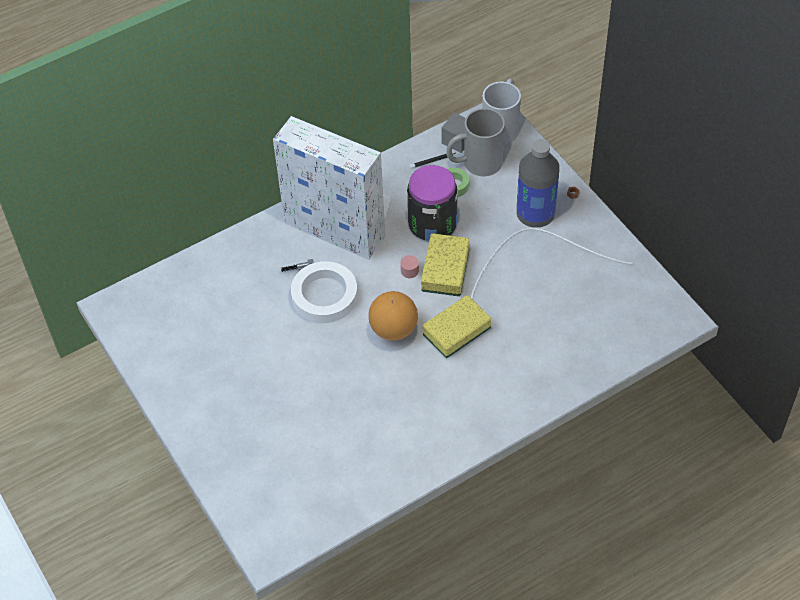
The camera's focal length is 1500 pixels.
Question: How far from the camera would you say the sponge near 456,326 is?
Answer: The depth at the sponge near 456,326 is 2.46 m.

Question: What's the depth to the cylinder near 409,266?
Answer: The estimated depth of the cylinder near 409,266 from the camera is 2.54 m.

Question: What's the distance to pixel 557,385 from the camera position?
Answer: In camera coordinates, pixel 557,385 has a depth of 2.42 m.

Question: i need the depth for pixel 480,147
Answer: The camera sees pixel 480,147 at a depth of 2.62 m.

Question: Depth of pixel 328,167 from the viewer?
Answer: From the viewpoint of this photo, pixel 328,167 is 2.43 m away.

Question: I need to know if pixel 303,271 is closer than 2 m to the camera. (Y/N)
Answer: N

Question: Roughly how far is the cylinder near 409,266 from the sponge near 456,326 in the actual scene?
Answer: distance from the cylinder near 409,266 to the sponge near 456,326 is roughly 0.15 m

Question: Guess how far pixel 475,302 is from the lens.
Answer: Along the camera's viewing axis, pixel 475,302 is 2.49 m out.

